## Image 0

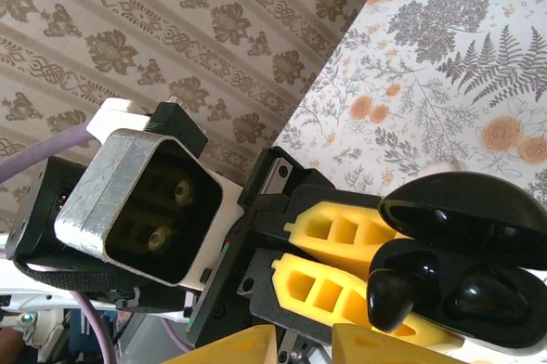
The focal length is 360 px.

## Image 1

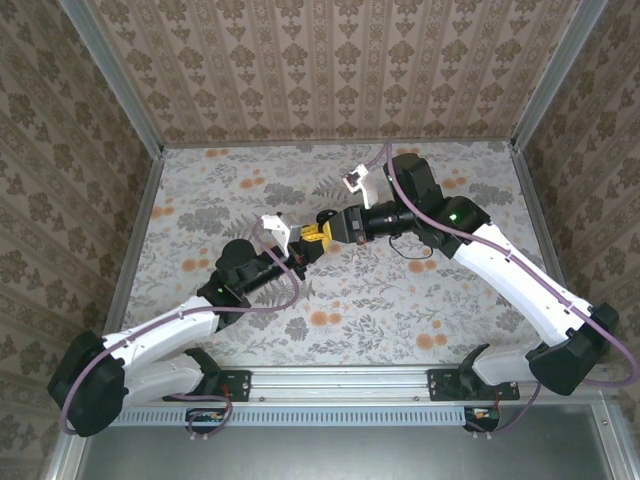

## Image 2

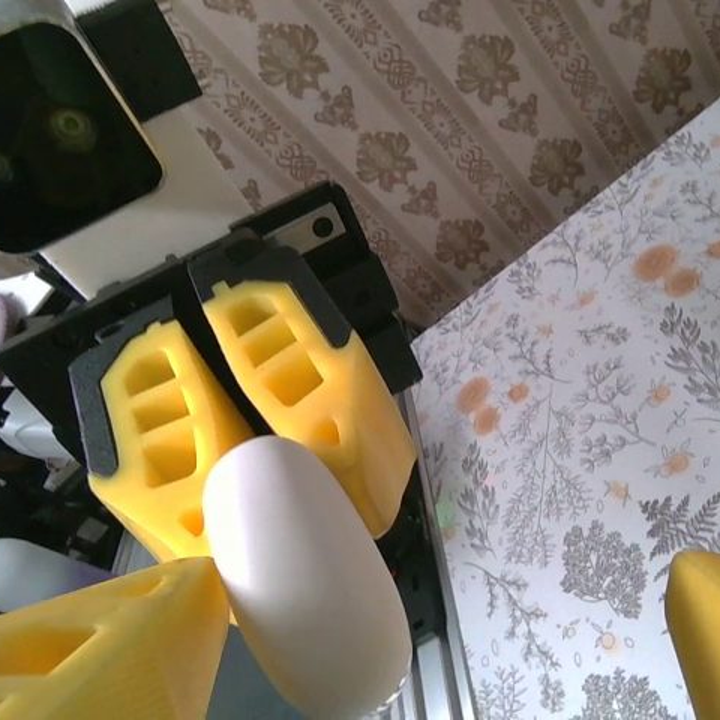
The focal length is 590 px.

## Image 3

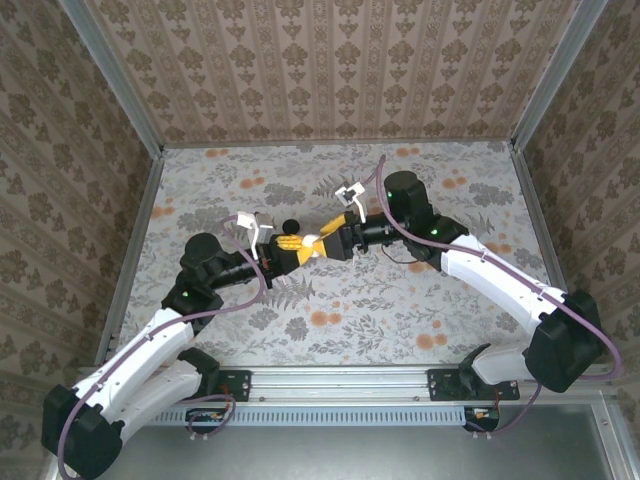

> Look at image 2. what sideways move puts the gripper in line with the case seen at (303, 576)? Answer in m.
Left: 0.020 m.
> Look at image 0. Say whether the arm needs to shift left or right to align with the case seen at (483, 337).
Right.
